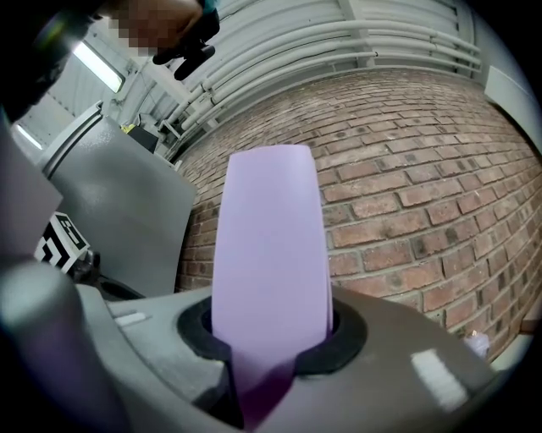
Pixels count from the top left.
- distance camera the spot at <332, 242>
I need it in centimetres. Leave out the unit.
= 27
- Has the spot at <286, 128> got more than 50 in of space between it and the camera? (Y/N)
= N
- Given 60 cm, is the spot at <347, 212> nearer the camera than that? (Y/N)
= Y
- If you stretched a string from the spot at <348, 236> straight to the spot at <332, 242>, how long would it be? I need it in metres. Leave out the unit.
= 0.04
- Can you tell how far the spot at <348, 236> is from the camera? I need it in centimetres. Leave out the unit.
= 26
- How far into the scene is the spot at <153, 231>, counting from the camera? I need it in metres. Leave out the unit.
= 0.34
